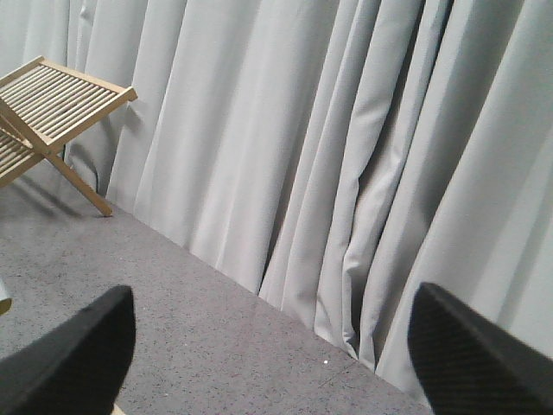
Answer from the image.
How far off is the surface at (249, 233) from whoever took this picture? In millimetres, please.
About 742 millimetres.
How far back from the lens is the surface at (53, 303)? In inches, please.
Estimated at 22.3 inches.
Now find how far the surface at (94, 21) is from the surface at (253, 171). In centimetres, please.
Close to 58.1 centimetres.
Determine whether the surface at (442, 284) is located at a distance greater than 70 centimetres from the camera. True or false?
false
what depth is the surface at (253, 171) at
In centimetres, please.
Roughly 72.8 centimetres.
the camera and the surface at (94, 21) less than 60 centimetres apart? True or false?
false
